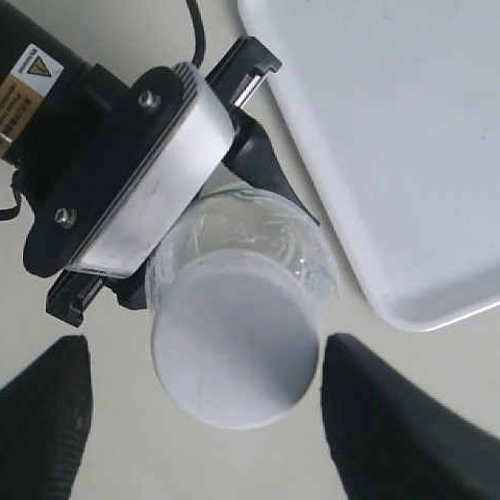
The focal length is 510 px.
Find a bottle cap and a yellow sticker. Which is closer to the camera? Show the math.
Bottle cap: at (234, 343), depth ≈ 11.6 cm
Yellow sticker: at (22, 89), depth ≈ 19.6 cm
Depths: 11.6 < 19.6
Answer: bottle cap
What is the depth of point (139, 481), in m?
0.355
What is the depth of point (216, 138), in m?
0.161
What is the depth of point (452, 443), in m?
0.074
